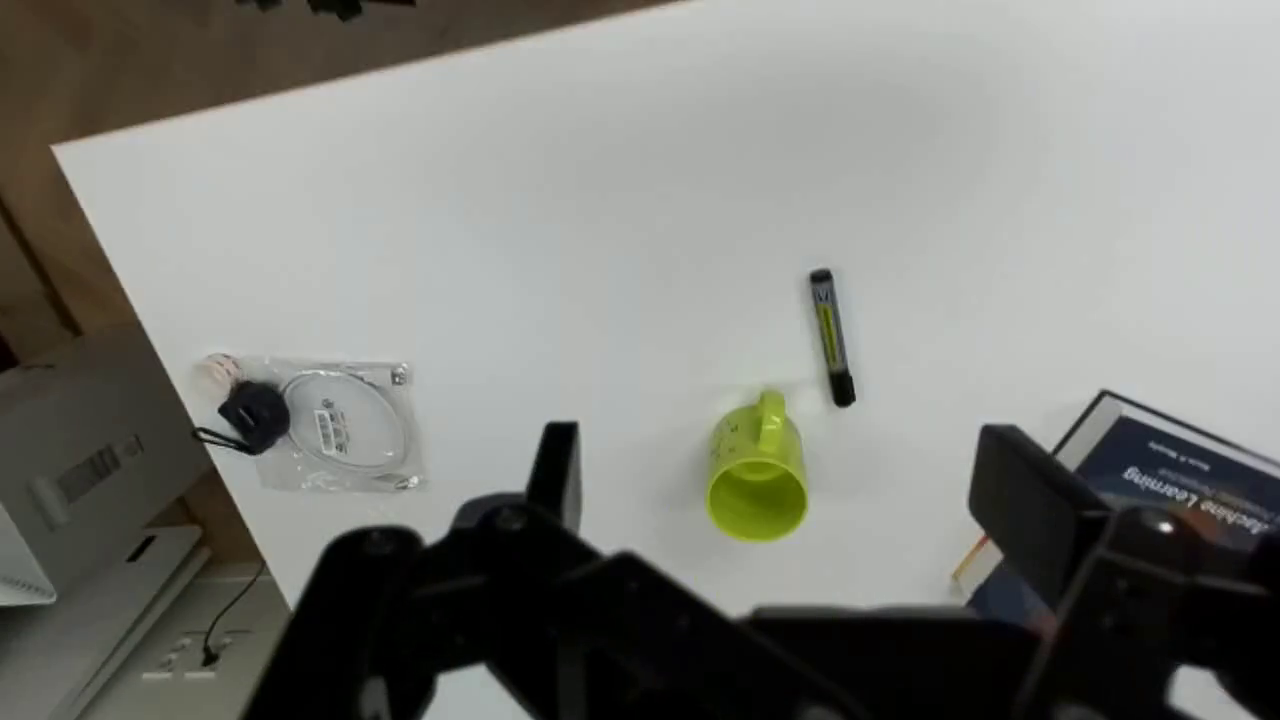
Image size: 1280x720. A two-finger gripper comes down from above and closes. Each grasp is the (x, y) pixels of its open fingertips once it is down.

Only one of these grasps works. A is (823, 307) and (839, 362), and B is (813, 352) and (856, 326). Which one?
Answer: B

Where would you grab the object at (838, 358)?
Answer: [[808, 345], [857, 336]]

